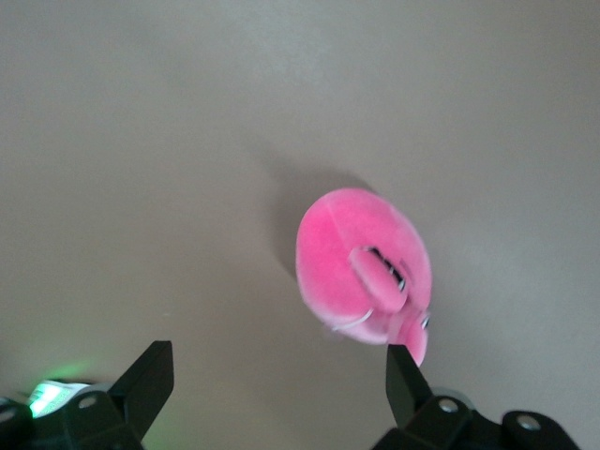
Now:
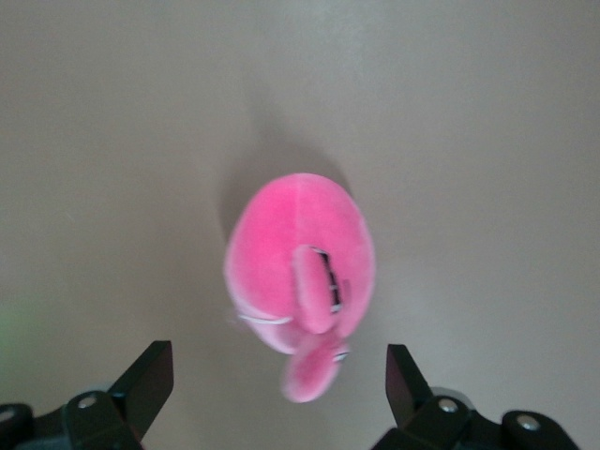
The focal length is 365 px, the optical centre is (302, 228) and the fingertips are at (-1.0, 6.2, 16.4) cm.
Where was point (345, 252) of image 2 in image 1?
[389, 239]
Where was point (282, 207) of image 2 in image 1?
[324, 228]
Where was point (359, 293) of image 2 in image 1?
[418, 266]
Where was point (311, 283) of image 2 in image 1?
[373, 275]
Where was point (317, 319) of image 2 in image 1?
[391, 300]
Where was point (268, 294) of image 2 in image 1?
[345, 300]
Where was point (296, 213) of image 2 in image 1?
[337, 227]
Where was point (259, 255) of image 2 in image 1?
[324, 274]
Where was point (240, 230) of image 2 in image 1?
[300, 262]
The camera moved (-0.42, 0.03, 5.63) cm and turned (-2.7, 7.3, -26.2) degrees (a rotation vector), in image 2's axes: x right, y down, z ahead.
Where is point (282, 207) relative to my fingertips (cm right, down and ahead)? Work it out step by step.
In image 1: (324, 228)
Lens distortion: small
Without the rotation = (324, 228) rotated by (2.7, -7.3, 26.2) degrees = (281, 211)
Shift in y = 211 − 207 = 4 px, too small to triangulate
Depth ≈ 30.3 cm
Right of the camera = (x − centre x) × depth / focal length = (282 − 302) × 30.3 / 365 = -1.7 cm
Down from the camera = (y − centre y) × depth / focal length = (207 − 228) × 30.3 / 365 = -1.7 cm
Offset = (right, down, depth) − fingertips = (-1.7, -1.7, 30.3) − (-1.0, 6.2, 16.4) = (-0.7, -7.9, 13.9) cm
Between the fingers? no
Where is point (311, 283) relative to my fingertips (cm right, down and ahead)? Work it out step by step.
In image 1: (373, 275)
Lens distortion: small
Without the rotation = (373, 275) rotated by (2.7, -7.3, 26.2) degrees = (303, 273)
Shift in y = 273 − 283 = -10 px
Pixels from centre = 273 − 228 = 45 px
Depth = (focal length × move down − pixels from centre × move ahead) / shift = (365 × 0.03 − 45 × 5.63) / (-10) = (10.95 − 253.35) / (-10) = -242.4 / (-10) = 24.2 cm
Right of the camera = (x − centre x) × depth / focal length = (311 − 302) × 24.2 / 365 = 0.6 cm
Down from the camera = (y − centre y) × depth / focal length = (283 − 228) × 24.2 / 365 = 3.6 cm
Offset = (right, down, depth) − fingertips = (0.6, 3.6, 24.2) − (-1.0, 6.2, 16.4) = (1.6, -2.6, 7.8) cm
Between the fingers? no
